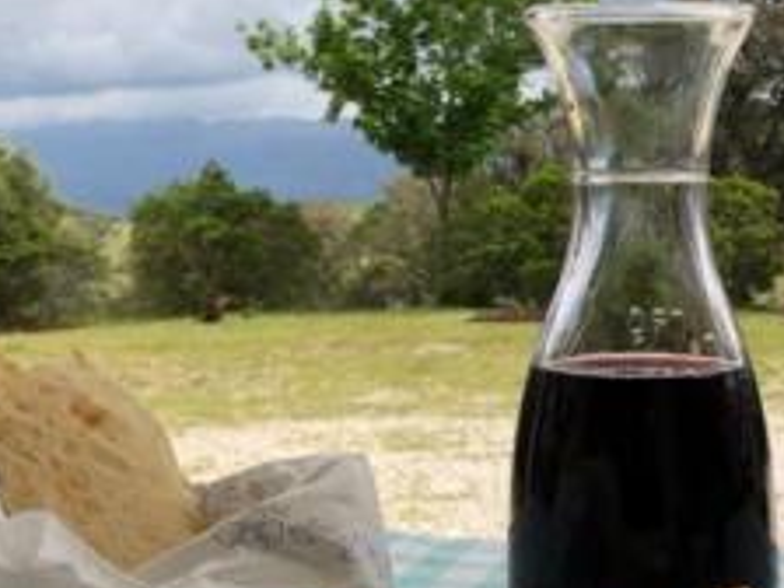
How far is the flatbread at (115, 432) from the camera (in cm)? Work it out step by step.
Edges: (29, 366), (185, 490)
Actual size ~ 5.5 cm
Size in the image = sqrt((185 - 29)**2 + (490 - 366)**2) = 199 px
Focal length ~ 1890 px
Distance = focal length * actual size / size in the image = 1890 * 5.5 / 199 = 52.2 cm
